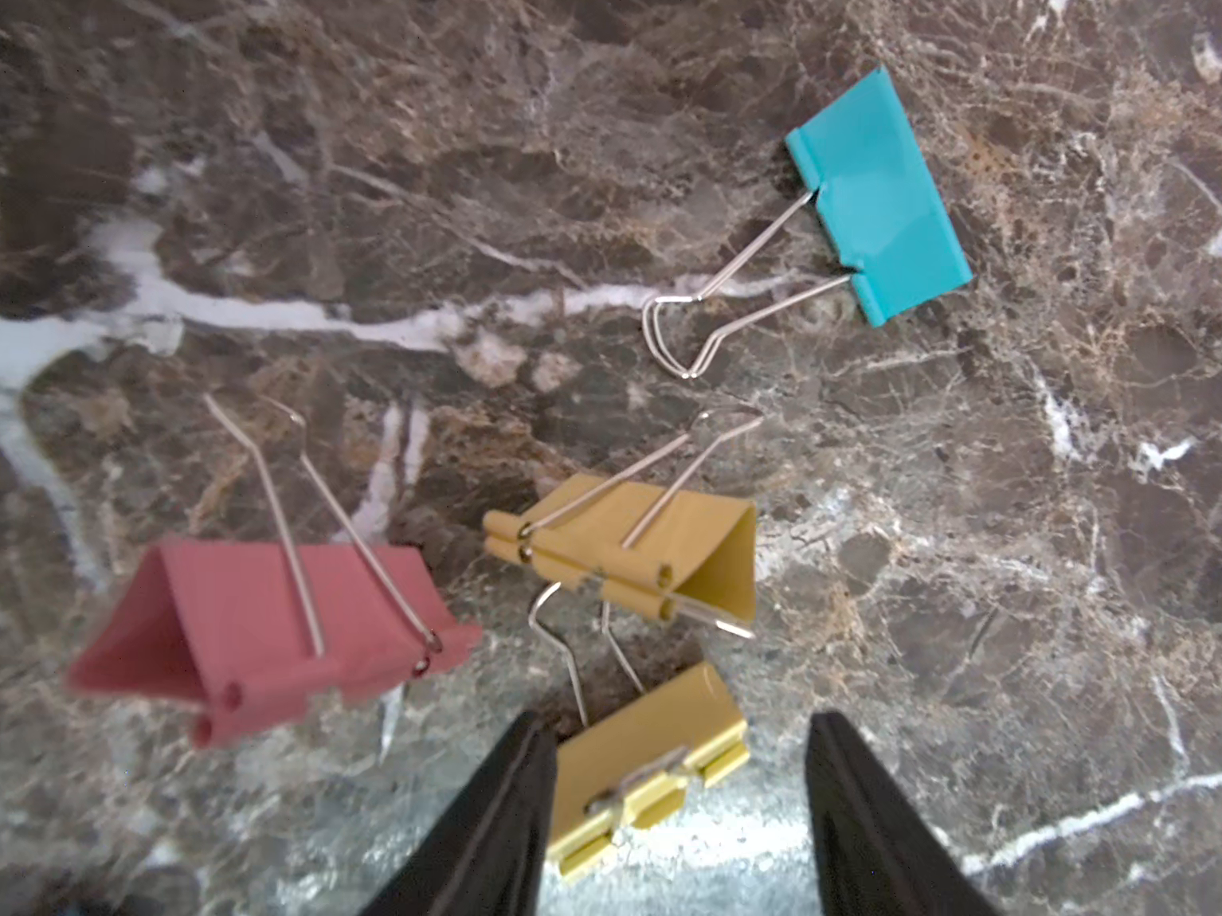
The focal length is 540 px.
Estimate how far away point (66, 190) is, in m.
0.10
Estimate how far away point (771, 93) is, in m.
0.14
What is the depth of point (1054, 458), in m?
0.17
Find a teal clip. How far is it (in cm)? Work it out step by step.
Pixel: (855, 150)
Edges: (643, 311), (929, 172)
Size in pixels = √((929 - 643)² + (311 - 172)²) = 318 px
Physical size ≈ 7.4 cm
Distance from the camera = focal length × physical size / size in pixels = 540 × 7.4 / 318 = 12.6 cm
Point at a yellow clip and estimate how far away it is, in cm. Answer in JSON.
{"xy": [627, 768], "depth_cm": 11.4}
